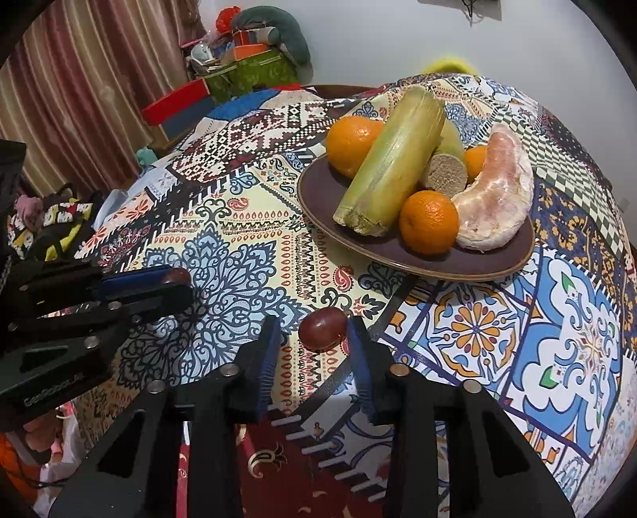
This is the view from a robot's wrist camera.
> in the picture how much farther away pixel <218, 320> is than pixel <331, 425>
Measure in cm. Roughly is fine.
4
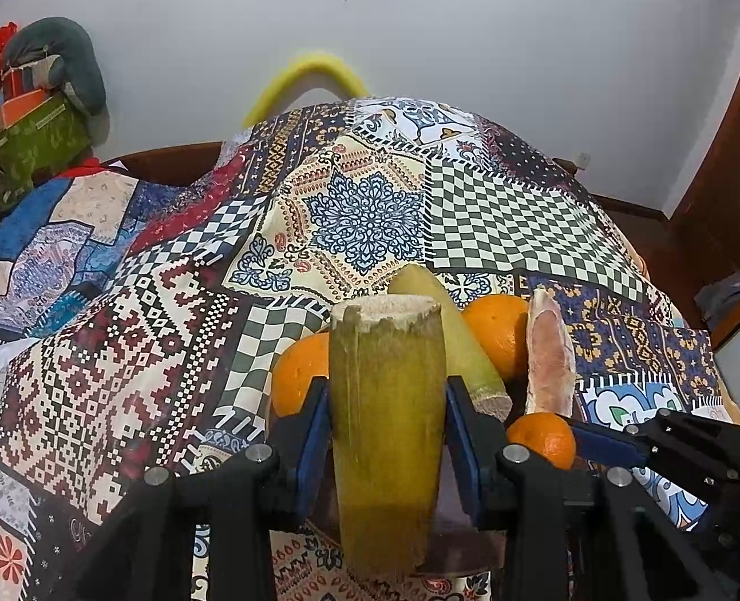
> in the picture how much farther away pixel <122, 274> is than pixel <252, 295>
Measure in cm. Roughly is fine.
9
